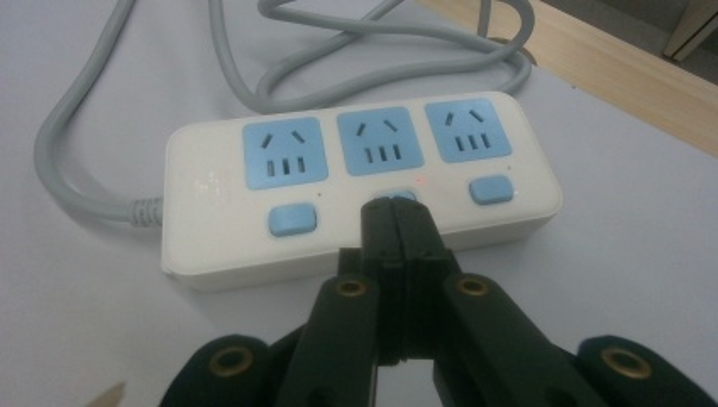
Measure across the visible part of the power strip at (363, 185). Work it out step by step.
Physical size ≈ 16.5 cm
Endpoints: (163, 211), (548, 163)
Size in pixels = √((548 − 163)² + (211 − 163)²) = 388 px
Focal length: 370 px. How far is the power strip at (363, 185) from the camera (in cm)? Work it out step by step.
Distance from the camera = focal length × physical size ÷ size in pixels = 370 × 16.5 ÷ 388 = 15.7 cm
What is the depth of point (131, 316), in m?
0.153
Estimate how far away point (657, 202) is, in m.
0.196
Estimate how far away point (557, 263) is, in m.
0.176
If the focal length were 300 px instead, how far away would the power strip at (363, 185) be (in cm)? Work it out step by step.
Distance from the camera = focal length × physical size ÷ size in pixels = 300 × 16.5 ÷ 388 = 12.8 cm
